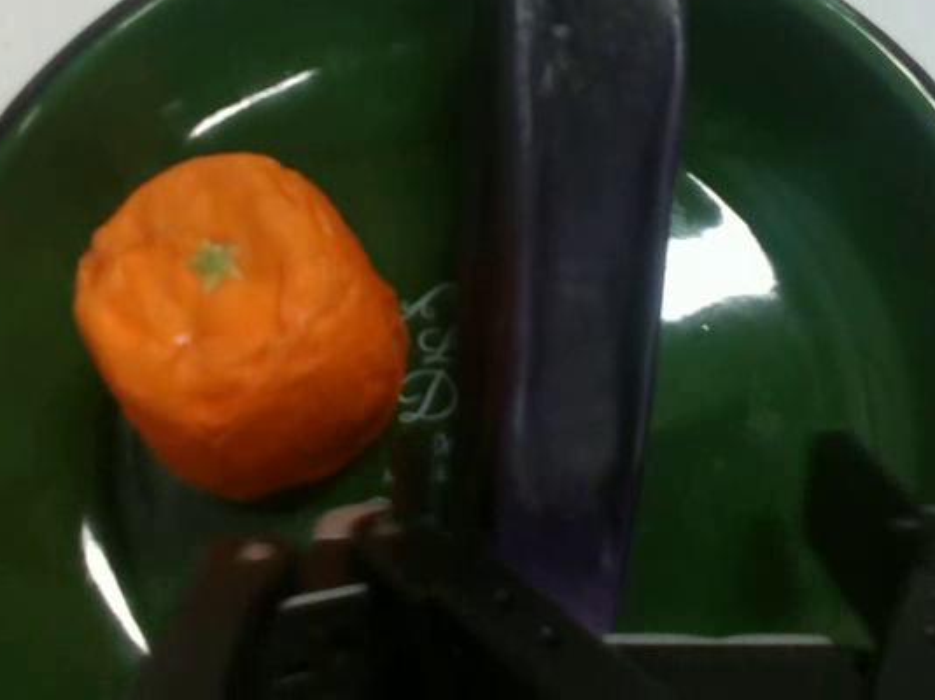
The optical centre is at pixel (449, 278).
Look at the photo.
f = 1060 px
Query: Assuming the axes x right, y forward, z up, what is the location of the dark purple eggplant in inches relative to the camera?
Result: (0.9, 7.3, 0.3)
